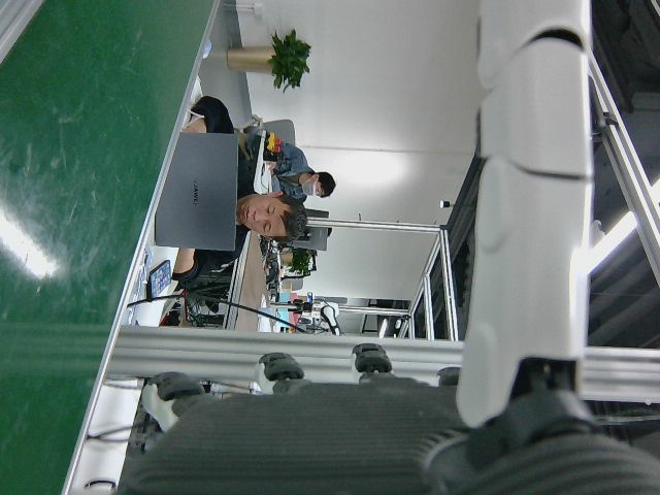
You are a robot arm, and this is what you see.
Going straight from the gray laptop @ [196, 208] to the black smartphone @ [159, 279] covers 9 inches.
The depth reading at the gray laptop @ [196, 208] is 51 inches.
